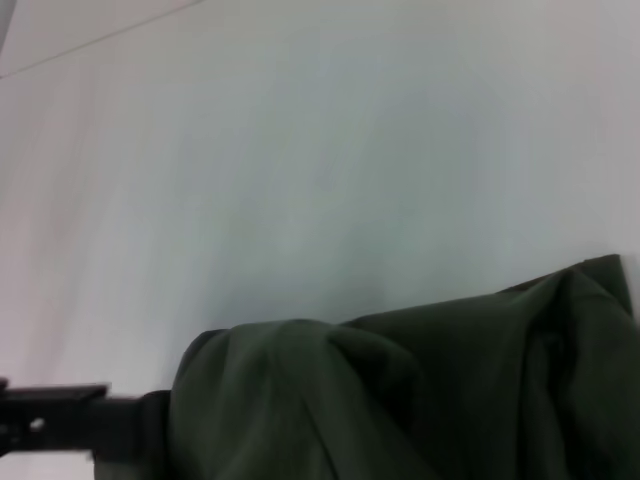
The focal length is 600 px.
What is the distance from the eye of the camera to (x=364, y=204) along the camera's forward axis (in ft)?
1.076

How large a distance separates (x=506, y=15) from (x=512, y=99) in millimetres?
48

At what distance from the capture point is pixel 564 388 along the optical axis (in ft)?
0.749

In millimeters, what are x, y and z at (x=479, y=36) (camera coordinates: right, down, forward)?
(78, -105, 312)

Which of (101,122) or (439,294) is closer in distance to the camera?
(439,294)

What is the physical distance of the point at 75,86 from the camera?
61.3 cm

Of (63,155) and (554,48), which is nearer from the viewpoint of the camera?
(554,48)

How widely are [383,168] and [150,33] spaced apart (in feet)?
1.058

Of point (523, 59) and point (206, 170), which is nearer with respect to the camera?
point (523, 59)

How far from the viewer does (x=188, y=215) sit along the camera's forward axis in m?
0.421

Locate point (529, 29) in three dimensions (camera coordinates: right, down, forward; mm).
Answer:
(98, -103, 294)

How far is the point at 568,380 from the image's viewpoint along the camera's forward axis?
22.8 centimetres

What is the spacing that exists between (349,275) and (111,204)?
26.6 centimetres

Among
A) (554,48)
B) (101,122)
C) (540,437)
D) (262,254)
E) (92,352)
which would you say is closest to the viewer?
(540,437)

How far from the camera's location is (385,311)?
286mm

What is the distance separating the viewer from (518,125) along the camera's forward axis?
283 millimetres

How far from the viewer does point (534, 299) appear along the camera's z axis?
24.2 centimetres

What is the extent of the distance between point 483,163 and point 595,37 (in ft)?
0.236

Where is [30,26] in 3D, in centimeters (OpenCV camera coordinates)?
(-36.2, -26.4, 74.8)

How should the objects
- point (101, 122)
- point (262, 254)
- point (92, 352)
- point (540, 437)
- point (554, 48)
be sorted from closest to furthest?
point (540, 437)
point (554, 48)
point (262, 254)
point (92, 352)
point (101, 122)

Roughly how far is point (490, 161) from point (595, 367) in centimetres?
10.7

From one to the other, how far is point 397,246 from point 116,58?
39.5 centimetres

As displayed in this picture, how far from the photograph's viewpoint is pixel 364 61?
36.0 centimetres
